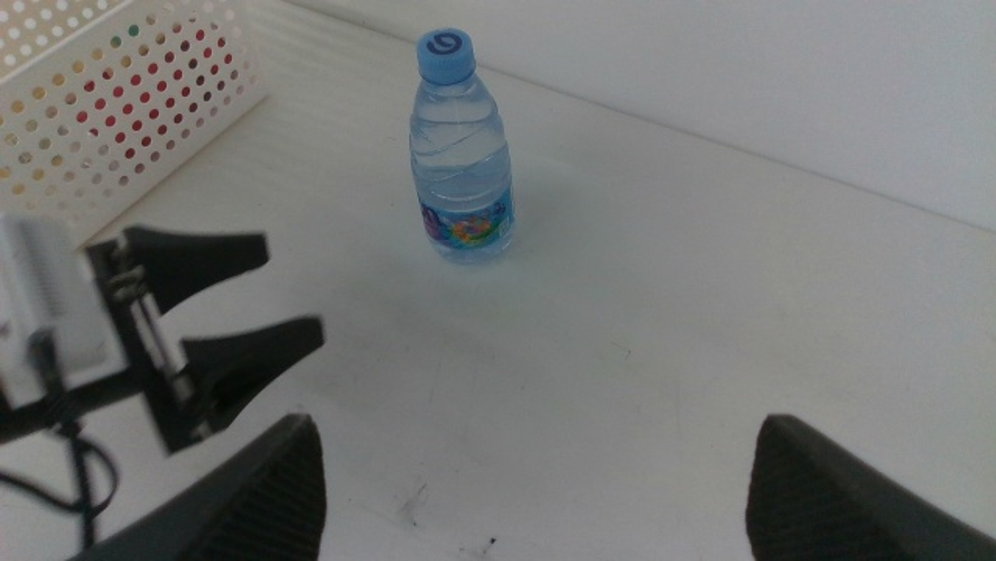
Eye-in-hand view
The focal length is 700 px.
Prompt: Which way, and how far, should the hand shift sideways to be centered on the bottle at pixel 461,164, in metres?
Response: left 0.029 metres

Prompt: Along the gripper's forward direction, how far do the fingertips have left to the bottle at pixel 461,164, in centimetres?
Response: 32.8 centimetres

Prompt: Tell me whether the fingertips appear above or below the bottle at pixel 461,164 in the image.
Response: below

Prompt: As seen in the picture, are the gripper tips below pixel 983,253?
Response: yes

